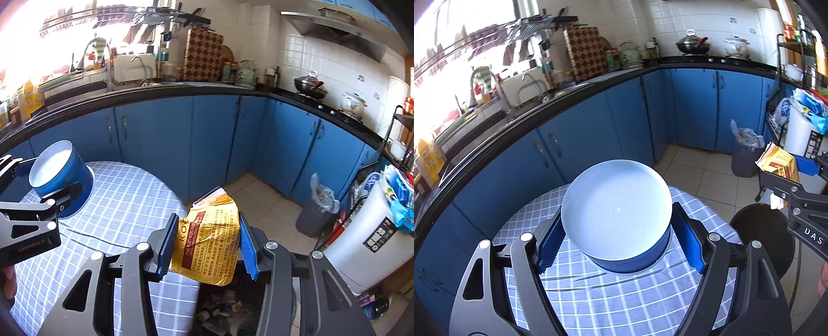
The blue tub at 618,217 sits 9.0 cm from the camera.
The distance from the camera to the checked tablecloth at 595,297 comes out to 18.7 cm.
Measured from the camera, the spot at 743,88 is 79.9 cm away.
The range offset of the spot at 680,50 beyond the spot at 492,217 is 70.5 cm.
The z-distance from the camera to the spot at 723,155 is 124.1 cm.
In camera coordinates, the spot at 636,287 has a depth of 19.2 cm.
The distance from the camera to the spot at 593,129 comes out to 68.1 cm.
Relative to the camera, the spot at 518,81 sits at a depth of 69.6 cm.
